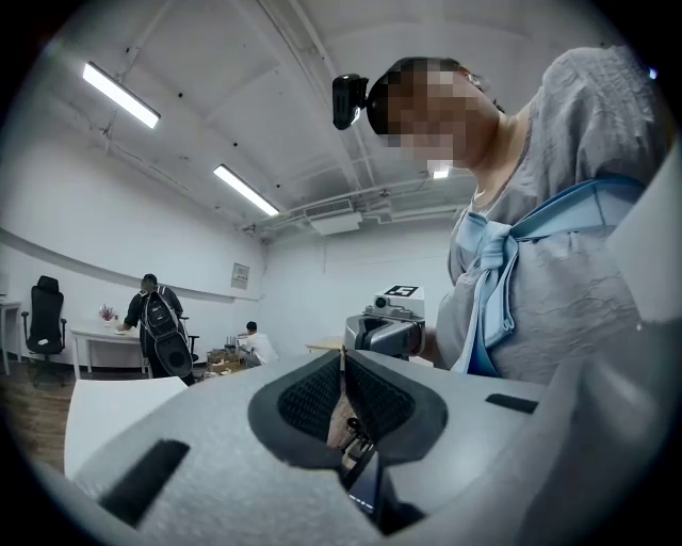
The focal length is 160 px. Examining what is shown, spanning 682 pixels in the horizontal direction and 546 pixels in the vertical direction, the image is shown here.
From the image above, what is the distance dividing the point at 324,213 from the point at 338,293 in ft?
4.966

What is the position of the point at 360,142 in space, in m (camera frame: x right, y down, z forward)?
(0.256, -1.731, 1.793)

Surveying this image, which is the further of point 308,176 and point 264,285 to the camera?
point 264,285

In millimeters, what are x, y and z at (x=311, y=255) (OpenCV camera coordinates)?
(-666, -378, 3554)

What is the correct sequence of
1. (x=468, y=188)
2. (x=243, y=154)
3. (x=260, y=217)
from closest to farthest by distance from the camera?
(x=243, y=154)
(x=468, y=188)
(x=260, y=217)

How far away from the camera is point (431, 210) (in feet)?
7.487

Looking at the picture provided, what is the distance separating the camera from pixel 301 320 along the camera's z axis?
324.0 cm

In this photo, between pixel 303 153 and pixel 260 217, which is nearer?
pixel 303 153

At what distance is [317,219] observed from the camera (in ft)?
9.304

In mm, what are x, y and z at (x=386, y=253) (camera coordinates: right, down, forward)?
(852, -362, 2984)

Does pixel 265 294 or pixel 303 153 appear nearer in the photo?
pixel 303 153

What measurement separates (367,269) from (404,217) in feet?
3.808

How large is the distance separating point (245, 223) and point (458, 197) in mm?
4276

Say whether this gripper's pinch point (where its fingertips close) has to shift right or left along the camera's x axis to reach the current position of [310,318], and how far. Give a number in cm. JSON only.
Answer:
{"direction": "left", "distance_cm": 63.5}

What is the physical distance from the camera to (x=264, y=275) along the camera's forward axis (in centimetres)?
387.6

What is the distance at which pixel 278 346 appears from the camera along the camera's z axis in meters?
3.277

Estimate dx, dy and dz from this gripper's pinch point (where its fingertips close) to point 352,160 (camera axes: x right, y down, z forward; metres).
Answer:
(0.153, -1.726, 2.011)

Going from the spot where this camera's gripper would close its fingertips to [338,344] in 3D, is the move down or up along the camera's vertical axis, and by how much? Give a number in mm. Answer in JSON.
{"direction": "down", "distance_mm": 944}

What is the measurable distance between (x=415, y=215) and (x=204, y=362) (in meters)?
4.713

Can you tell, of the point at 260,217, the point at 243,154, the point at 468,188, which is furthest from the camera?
the point at 260,217

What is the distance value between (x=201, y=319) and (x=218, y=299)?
534mm

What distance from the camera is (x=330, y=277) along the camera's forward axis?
3.250 meters

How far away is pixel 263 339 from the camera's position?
8.257 ft

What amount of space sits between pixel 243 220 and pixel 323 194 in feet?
5.823

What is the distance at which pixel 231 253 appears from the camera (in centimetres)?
310.2

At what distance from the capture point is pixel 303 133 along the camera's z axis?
1.710 meters

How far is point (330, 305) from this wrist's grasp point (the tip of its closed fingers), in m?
3.057
